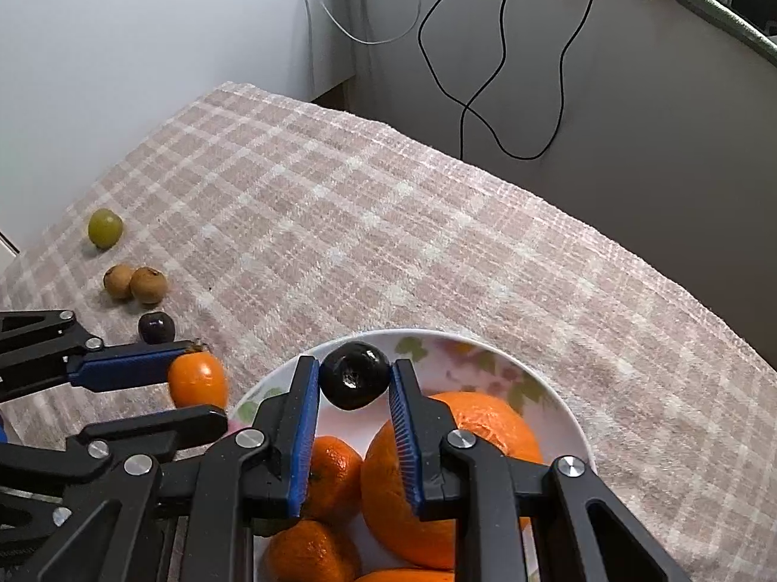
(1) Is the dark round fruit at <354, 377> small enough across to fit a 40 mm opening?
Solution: Yes.
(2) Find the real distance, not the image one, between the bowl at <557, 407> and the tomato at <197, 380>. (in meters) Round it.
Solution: That's roughly 0.15 m.
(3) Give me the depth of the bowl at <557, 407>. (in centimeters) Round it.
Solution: It's 14 cm away.
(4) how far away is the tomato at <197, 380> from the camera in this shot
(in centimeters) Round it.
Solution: About 13 cm from the camera.
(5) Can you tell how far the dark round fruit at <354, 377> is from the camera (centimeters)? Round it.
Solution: I'd say 12 cm.
